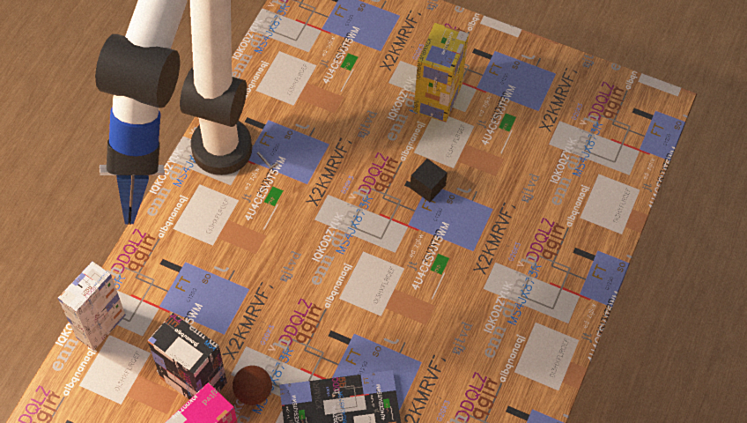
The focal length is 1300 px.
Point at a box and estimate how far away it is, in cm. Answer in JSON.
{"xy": [92, 306], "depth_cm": 214.5}
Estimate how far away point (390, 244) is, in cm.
235.8
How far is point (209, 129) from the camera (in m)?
2.328
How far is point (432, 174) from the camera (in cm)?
237.5
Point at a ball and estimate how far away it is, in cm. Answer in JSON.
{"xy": [252, 385], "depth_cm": 215.4}
